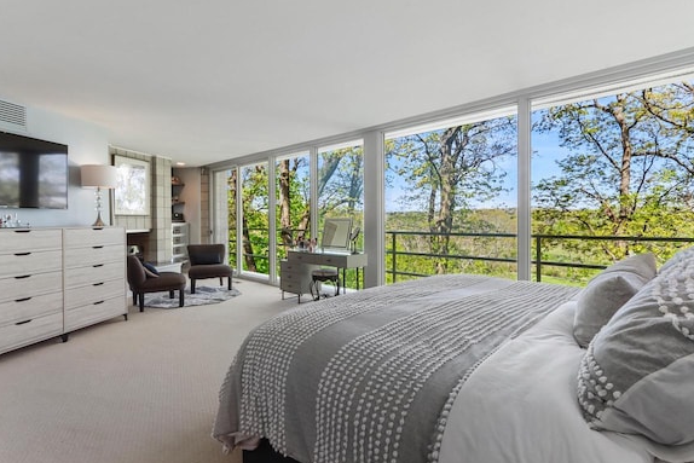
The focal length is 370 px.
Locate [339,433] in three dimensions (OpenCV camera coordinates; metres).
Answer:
(-0.02, 0.59, 1.09)

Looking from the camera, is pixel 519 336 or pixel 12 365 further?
pixel 12 365

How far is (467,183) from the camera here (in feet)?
19.1

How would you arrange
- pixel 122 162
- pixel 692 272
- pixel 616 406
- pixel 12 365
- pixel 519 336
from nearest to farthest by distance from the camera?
pixel 616 406, pixel 692 272, pixel 519 336, pixel 12 365, pixel 122 162

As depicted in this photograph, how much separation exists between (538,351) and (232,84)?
3.02 m

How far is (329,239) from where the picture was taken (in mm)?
5185

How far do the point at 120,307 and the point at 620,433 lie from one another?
439cm

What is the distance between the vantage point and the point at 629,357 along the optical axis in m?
0.84

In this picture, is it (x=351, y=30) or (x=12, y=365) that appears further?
(x=12, y=365)

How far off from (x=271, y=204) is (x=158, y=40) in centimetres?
398

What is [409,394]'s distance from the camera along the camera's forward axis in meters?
0.99

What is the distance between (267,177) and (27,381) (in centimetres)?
472

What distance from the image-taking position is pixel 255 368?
139 cm

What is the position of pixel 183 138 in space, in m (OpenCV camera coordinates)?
(-2.35, -1.34, 5.21)

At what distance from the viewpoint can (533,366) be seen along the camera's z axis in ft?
3.39

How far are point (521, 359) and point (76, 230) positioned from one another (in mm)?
3921

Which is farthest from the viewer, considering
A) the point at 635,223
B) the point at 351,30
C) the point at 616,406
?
the point at 635,223

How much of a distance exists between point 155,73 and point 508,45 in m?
2.62

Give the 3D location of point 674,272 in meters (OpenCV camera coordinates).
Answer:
(0.99, 0.12, 1.16)

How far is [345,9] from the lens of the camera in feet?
6.70

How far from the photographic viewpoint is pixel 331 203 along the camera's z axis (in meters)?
6.25

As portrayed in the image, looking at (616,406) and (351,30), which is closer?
(616,406)

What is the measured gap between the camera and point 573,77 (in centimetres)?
312
